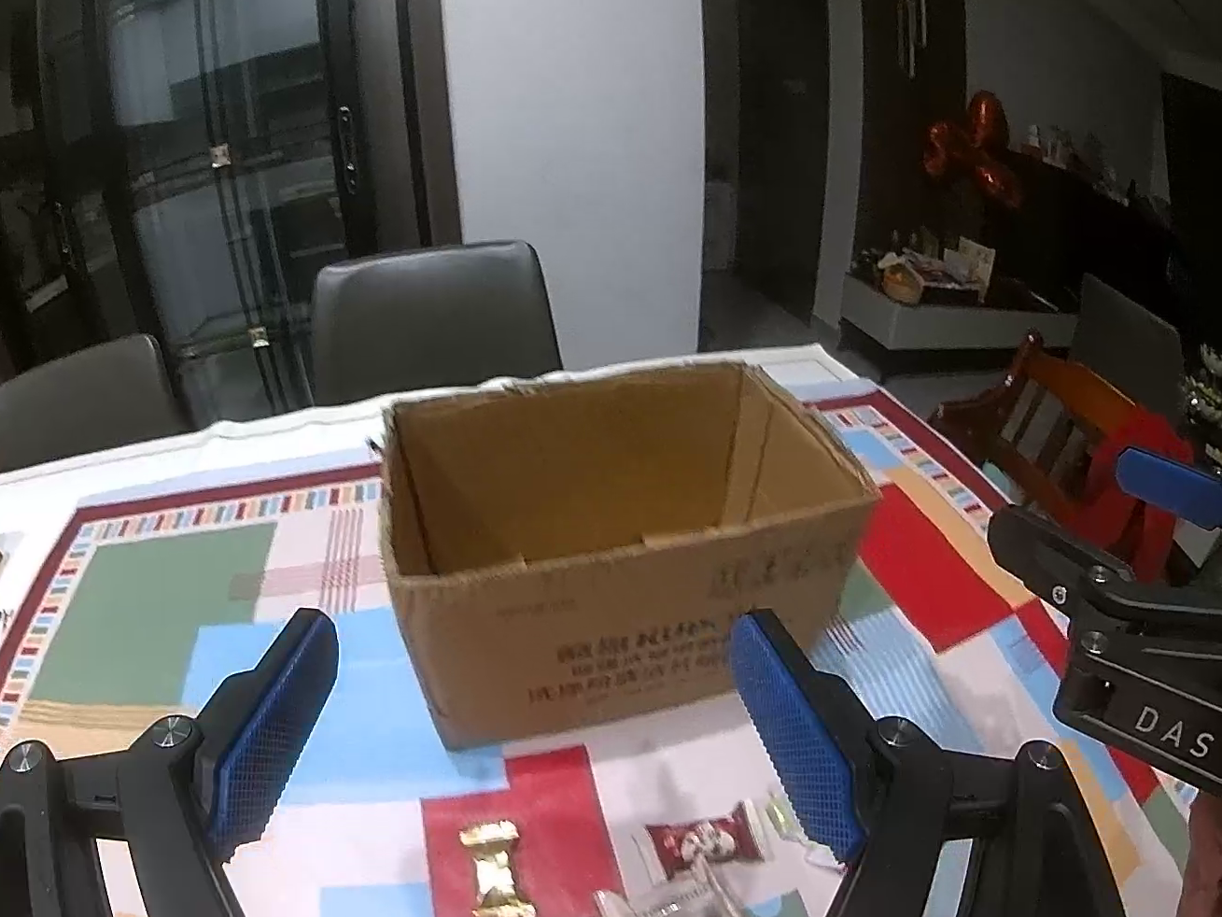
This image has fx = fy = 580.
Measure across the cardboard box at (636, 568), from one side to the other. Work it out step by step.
Actual size ≈ 19.7 cm
Edge pixels: (608, 378), (658, 707)
Size in pixels = sqrt((658 - 608)^2 + (707 - 378)^2) = 333 px
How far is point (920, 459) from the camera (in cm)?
50.1
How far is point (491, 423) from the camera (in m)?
0.34
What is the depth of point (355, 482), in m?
0.53
